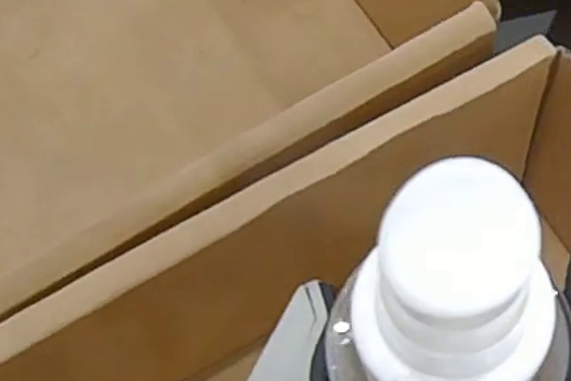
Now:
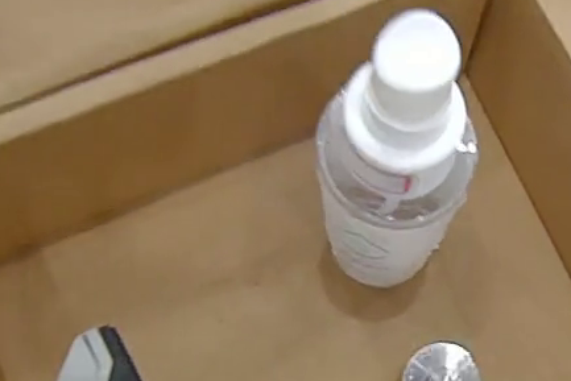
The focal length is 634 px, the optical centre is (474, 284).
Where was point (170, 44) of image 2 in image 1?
[143, 232]
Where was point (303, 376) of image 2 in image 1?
out of view
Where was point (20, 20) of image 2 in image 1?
[2, 208]
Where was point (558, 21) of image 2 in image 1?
out of view
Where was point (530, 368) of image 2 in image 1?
out of view
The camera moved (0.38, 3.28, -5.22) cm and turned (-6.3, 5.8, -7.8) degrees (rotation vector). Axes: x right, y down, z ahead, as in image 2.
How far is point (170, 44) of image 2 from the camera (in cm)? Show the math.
Same point in image 1: (143, 232)
Lens distortion: small
Corrected for the turn = (143, 232) rotated by (6.3, -5.8, 7.8) degrees = (65, 103)
Shift in x = 65 - 170 = -105 px
Pixels from centre = 65 - 474 = -409 px
Depth = (focal length * move right - pixels from centre * move ahead) / shift = (634 * 0.38 - (-409) * (-5.22)) / (-105) = (240.92 - 2134.98) / (-105) = -1894.06 / (-105) = 18.0 cm
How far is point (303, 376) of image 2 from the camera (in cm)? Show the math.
Same point in image 1: out of view, so can't triangulate
Depth by eye ≈ 23.3 cm
